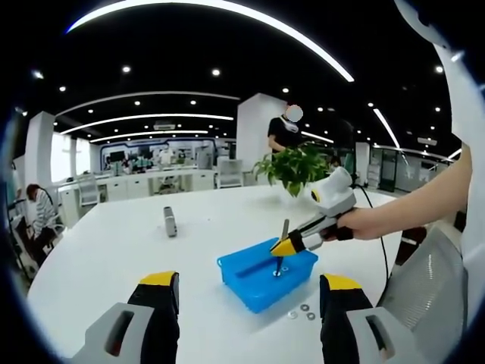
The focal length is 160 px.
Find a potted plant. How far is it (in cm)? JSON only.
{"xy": [297, 167], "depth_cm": 69.0}
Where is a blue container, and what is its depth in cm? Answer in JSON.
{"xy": [248, 269], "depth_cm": 31.6}
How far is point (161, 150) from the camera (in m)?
4.585
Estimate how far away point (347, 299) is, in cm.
6.2
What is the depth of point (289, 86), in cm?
272.3
